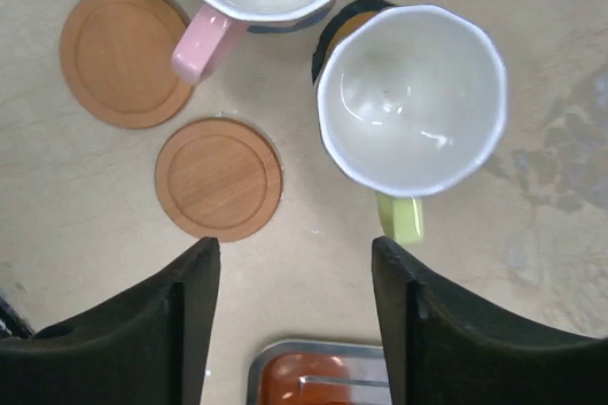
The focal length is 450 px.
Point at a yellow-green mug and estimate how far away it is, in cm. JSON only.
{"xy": [412, 100], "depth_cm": 27.6}
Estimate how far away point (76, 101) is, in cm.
30.6
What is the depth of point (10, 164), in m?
0.320
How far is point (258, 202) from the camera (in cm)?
32.3
